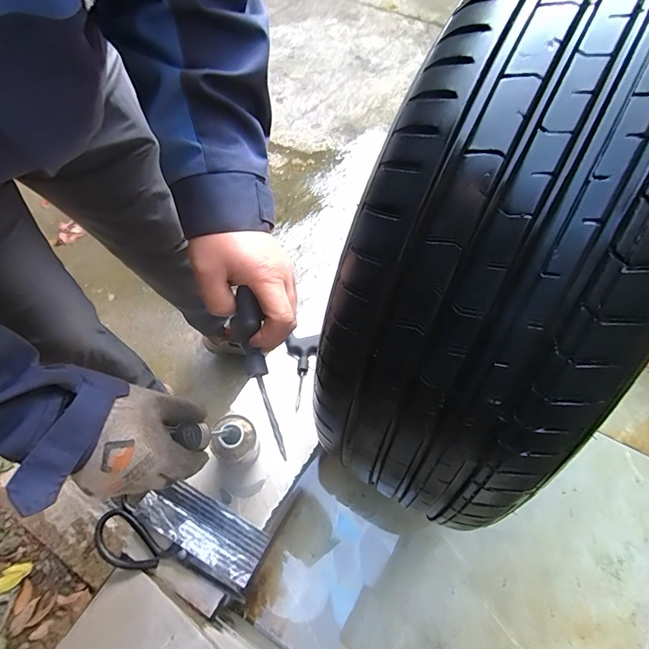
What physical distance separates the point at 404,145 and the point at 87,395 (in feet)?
1.100

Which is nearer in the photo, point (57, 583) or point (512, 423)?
point (512, 423)

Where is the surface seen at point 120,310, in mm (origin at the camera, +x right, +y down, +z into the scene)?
(-592, -40, 1139)

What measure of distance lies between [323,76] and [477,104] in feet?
5.316

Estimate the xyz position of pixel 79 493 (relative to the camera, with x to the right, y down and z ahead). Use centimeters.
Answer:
(-50.9, 35.0, 81.4)

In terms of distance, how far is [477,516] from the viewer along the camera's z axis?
1.149ft

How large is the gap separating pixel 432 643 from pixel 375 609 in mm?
90

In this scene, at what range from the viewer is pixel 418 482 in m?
0.366

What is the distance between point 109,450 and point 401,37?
6.178 feet

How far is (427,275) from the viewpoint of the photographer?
0.910 feet

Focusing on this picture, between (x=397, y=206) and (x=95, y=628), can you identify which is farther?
(x=95, y=628)

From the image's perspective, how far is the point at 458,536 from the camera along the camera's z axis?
0.639 metres

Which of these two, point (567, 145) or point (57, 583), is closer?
point (567, 145)

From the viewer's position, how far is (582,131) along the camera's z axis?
23.1cm

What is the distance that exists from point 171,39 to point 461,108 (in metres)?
0.221

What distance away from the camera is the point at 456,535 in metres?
0.640

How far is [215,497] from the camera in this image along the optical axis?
569 mm

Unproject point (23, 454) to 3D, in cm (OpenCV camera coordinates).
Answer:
(-24.2, 10.4, 31.5)

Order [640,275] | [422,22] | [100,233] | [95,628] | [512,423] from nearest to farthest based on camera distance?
[640,275] → [512,423] → [95,628] → [100,233] → [422,22]

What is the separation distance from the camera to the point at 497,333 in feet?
0.865

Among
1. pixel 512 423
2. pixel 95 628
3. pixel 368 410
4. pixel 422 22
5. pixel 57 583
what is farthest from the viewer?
pixel 422 22

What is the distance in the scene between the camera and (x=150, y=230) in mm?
641

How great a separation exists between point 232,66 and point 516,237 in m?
0.252
